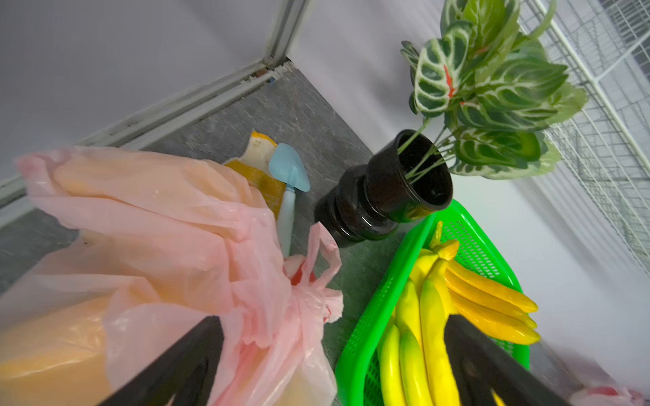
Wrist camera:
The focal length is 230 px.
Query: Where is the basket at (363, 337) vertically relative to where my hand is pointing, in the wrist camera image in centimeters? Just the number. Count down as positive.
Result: 14.7
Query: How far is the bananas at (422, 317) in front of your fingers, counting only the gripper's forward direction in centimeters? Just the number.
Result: 13.4
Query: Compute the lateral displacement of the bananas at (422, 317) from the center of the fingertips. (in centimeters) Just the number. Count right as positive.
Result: 12.0
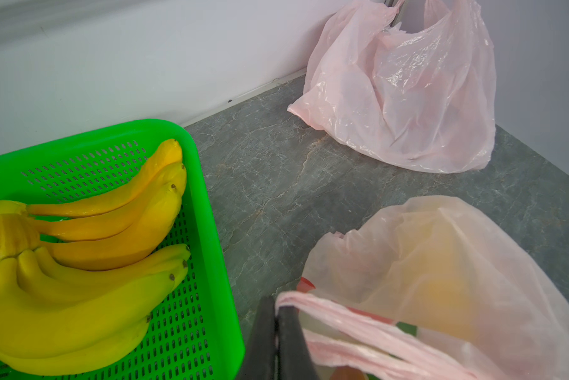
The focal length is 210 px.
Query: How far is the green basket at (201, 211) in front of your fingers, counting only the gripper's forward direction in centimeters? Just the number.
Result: 11.3
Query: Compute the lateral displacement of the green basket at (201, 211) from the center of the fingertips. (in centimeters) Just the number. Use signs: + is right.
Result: -6.6
